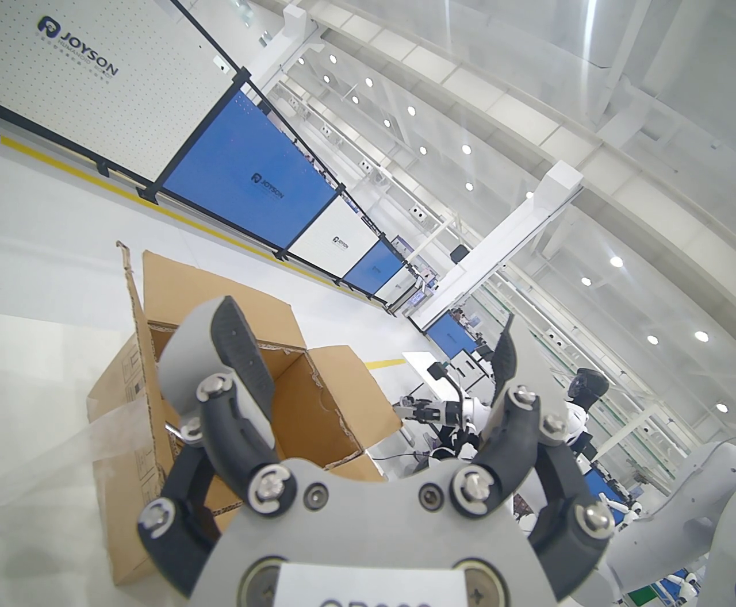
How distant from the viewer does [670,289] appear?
21.087 ft

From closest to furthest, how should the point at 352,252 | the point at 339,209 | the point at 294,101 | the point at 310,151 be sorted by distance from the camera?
the point at 310,151
the point at 339,209
the point at 352,252
the point at 294,101

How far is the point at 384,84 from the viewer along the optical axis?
344.73 inches

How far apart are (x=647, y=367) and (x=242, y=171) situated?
11.54 meters

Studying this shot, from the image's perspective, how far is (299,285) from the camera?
3.19 meters

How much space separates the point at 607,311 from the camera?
27.890ft

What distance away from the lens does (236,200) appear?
2.47 meters

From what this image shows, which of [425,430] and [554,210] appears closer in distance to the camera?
[425,430]

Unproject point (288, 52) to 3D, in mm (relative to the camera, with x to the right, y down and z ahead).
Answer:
(-2652, -7579, 7836)

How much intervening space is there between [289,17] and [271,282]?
9.72 m

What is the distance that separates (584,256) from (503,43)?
20.108ft

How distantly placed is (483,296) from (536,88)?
6133 mm

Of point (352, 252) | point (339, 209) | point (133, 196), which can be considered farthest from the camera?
point (352, 252)

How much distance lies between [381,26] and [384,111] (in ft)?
7.64

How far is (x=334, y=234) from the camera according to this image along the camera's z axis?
3.62 metres

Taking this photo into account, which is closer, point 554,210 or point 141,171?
point 141,171

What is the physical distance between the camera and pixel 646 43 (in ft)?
13.40

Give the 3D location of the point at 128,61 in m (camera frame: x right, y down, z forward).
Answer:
(-1.395, -1.364, 1.380)

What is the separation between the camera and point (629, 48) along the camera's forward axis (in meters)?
4.31

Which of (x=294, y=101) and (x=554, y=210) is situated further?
(x=294, y=101)

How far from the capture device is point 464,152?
861.8 cm

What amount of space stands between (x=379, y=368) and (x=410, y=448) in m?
1.11

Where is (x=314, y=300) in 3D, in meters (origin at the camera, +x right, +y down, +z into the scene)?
(-0.719, -0.037, 3.256)
